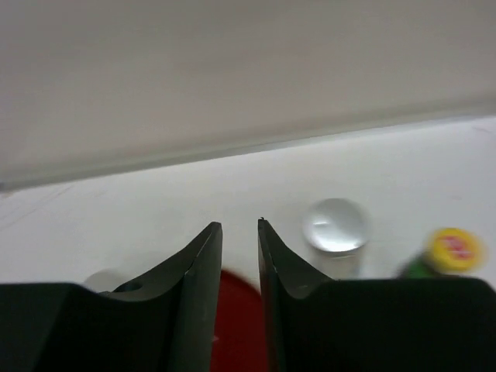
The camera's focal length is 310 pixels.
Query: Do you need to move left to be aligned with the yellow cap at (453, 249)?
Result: No
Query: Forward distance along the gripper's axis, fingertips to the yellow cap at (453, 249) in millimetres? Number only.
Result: 24
